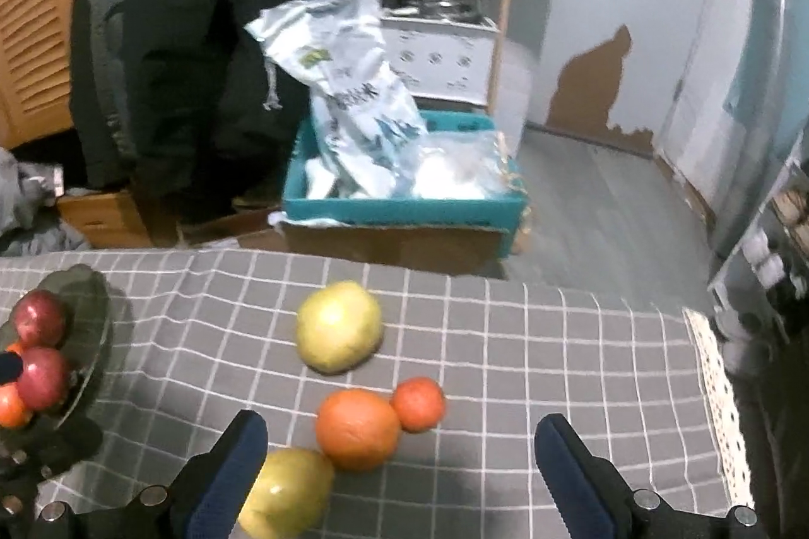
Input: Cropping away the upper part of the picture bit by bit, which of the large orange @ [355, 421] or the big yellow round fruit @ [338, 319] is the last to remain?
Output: The large orange.
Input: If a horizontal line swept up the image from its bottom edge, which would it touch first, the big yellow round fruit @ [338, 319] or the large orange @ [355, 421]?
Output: The large orange.
